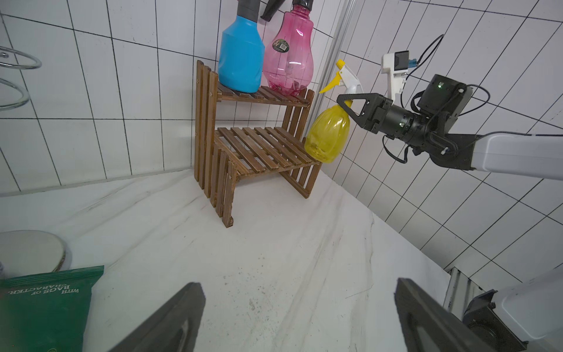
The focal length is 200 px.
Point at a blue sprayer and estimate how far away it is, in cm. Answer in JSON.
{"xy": [241, 57], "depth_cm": 40.0}
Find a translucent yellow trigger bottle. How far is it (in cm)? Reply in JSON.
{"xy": [327, 136], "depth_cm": 38.8}
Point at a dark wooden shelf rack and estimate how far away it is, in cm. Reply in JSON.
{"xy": [237, 153], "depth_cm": 47.1}
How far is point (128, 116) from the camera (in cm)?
46.4
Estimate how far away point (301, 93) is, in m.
0.58
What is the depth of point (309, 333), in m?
0.35
